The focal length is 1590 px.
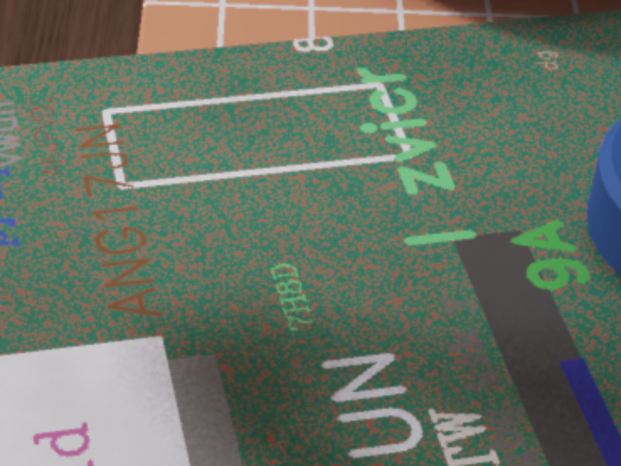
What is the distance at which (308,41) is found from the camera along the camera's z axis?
2.315 feet

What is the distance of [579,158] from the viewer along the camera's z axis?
65.4 cm

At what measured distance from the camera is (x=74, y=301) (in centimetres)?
57.7

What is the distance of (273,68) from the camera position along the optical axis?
27.14 inches

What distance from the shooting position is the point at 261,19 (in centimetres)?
71.7

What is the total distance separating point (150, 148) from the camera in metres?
0.644
